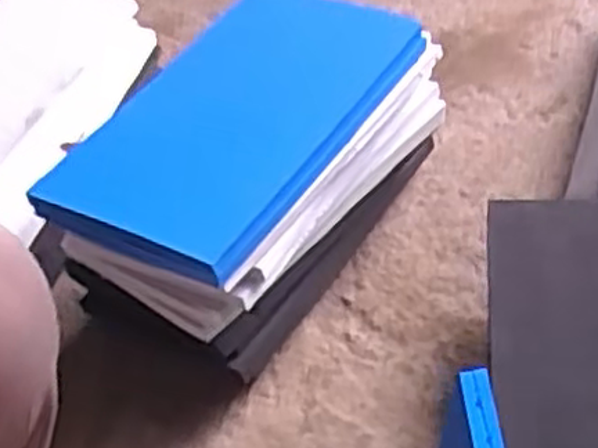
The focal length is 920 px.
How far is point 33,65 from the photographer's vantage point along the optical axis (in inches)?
31.12

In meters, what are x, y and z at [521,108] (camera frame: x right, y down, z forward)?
(0.219, -0.114, 0.876)

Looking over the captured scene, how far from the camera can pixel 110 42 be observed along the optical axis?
82.4 cm

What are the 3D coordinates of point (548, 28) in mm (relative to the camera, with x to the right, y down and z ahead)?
(267, -209, 943)

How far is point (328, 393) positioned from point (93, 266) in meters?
0.193

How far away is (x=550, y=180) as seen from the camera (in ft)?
2.607

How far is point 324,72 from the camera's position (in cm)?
69.3

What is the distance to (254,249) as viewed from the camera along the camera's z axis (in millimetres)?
598

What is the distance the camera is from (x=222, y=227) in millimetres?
577

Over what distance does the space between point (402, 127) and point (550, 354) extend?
219 millimetres

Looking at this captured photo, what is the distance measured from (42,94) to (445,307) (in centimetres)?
37.1

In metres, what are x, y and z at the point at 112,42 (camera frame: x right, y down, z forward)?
(-0.161, -0.161, 0.827)

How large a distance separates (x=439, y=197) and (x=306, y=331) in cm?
17.8

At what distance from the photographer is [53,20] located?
83.5cm

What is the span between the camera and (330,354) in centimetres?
70.6

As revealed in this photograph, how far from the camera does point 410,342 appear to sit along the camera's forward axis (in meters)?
0.709

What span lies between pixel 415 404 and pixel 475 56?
43.2cm
